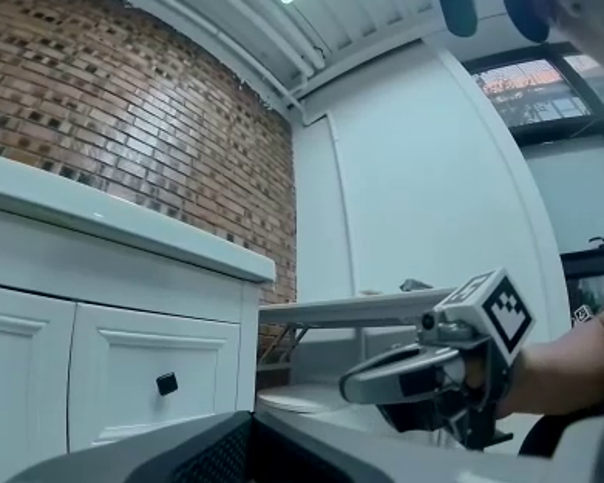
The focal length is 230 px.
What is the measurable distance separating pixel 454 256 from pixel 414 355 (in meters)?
1.018

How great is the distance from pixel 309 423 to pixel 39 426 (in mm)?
329

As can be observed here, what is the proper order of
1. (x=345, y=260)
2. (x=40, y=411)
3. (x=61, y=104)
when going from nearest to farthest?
1. (x=40, y=411)
2. (x=61, y=104)
3. (x=345, y=260)

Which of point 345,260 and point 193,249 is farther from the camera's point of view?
point 345,260

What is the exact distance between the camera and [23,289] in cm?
14.6

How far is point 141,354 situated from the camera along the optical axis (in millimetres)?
248

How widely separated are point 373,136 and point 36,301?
67.67 inches

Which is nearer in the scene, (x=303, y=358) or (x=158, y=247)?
(x=158, y=247)

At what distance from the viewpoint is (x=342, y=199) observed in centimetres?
146.7

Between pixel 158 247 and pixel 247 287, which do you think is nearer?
pixel 158 247

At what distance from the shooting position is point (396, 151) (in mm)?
1394

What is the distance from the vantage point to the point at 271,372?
97.5 centimetres

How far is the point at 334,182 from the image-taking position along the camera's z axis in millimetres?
1535

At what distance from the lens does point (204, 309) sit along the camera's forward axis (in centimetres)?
36.1

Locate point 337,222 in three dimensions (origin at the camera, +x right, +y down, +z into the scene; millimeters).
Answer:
(209, -110, 1424)

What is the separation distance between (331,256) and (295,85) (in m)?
1.498

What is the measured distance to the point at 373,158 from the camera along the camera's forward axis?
1456mm

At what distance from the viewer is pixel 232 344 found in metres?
0.389

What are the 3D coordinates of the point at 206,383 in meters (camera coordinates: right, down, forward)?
(-0.154, 0.240, 0.322)

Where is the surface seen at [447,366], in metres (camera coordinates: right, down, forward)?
(0.127, 0.096, 0.171)

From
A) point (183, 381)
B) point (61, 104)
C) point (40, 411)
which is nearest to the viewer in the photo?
point (40, 411)

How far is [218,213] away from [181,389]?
86.2 centimetres

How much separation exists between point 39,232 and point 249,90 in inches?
69.84
